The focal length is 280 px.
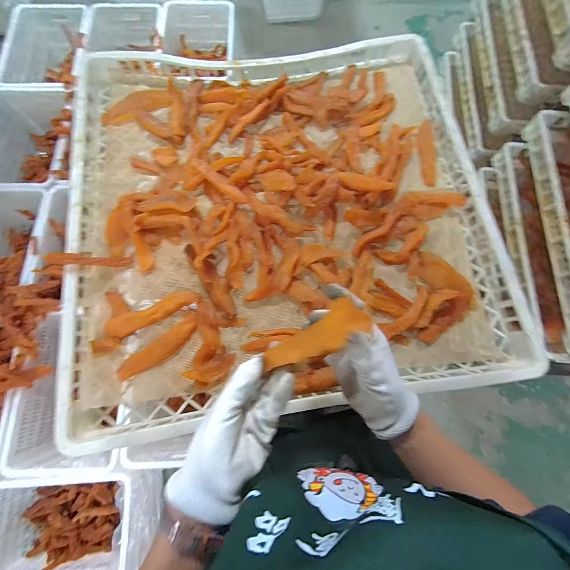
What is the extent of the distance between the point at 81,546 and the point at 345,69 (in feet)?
5.517

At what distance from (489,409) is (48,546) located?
1.834 m

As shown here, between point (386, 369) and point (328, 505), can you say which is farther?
point (386, 369)

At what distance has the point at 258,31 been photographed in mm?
1721

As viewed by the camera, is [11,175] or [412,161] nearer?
[412,161]

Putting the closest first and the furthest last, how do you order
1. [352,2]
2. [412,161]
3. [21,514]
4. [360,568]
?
[360,568]
[412,161]
[21,514]
[352,2]

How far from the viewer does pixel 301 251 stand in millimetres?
479

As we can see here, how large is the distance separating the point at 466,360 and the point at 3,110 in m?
1.977

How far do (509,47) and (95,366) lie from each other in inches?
58.38

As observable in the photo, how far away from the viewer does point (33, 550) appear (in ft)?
3.334

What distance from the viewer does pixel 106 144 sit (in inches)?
20.08

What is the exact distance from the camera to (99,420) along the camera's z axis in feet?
1.279

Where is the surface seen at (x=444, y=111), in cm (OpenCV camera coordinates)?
(30.1, -32.8, 52.4)

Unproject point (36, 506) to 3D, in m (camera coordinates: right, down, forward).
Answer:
(-0.928, 0.825, 1.035)

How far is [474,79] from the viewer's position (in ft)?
3.554

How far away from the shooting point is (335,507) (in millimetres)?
233

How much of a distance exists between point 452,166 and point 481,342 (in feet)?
1.063

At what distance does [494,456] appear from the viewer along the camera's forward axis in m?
1.169

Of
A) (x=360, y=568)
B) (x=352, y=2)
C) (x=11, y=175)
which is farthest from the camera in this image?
(x=352, y=2)

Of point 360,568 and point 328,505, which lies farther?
point 328,505

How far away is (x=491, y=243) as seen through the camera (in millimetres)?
458

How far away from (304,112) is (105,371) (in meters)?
0.590

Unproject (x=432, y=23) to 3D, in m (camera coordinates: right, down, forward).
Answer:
(0.944, -1.671, 1.774)
